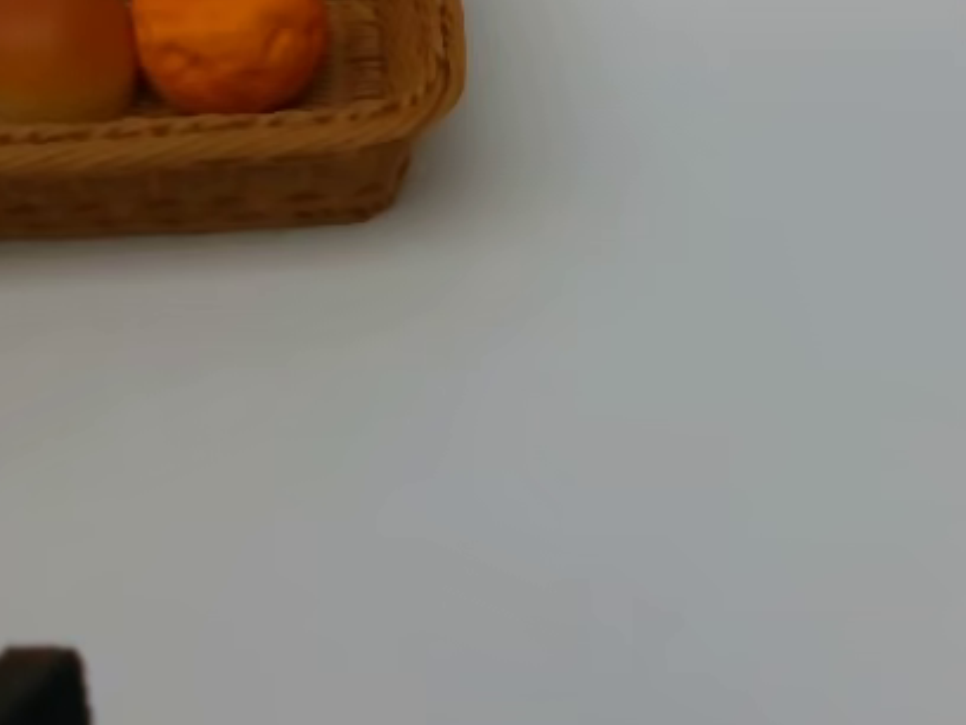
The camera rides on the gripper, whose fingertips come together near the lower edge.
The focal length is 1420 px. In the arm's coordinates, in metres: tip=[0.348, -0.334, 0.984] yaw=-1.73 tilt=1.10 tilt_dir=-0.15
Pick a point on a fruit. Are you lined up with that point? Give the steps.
Fruit: pixel (228, 5)
Going straight down, the gripper lands: below the image
Offset right in the image ~ -0.130 m
Offset up in the image ~ 0.374 m
Image right, in the arm's axes = (cos(yaw), sin(yaw)) = (cos(-1.73), sin(-1.73)) = (-0.159, -0.987)
Image up, in the arm's axes = (-sin(yaw), cos(yaw)) = (0.987, -0.159)
Move = offset right * image right + offset up * image up = -0.130 * (-0.159, -0.987) + 0.374 * (0.987, -0.159) = (0.390, 0.069) m
New position = tip + move = (0.348, -0.334) + (0.390, 0.069) = (0.738, -0.265) m
Length of the move = sqrt(0.390**2 + 0.069**2) = 0.396 m
Lined up (within 0.02 m)? 0.396 >= 0.02, so no
